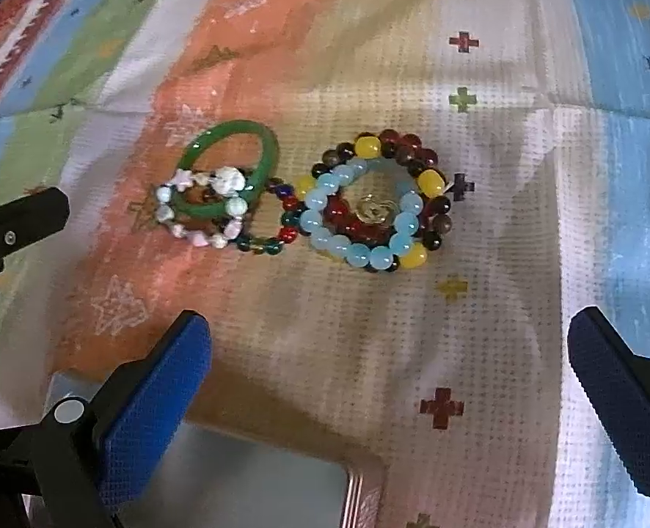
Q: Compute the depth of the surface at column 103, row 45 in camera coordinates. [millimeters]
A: 375
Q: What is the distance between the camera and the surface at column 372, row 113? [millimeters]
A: 263
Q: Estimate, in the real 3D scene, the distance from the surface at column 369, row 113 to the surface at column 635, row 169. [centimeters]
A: 16.3
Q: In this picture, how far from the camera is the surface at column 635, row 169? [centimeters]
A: 20.2
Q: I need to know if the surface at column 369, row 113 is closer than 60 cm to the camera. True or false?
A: True.
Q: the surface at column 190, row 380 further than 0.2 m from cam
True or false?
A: False.
